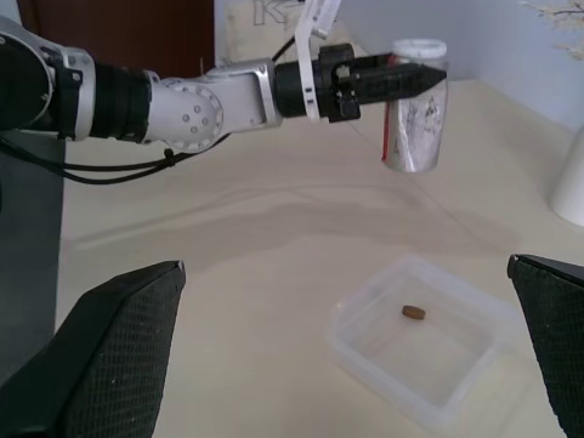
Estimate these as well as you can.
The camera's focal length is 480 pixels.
3D dist point 372,402 to point 302,235 = 19.5 cm
Distance (point 395,73, point 579,311) = 32.9 cm
point 45,102 distance to camera = 31.9 cm
camera-to-point 579,311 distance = 7.6 cm
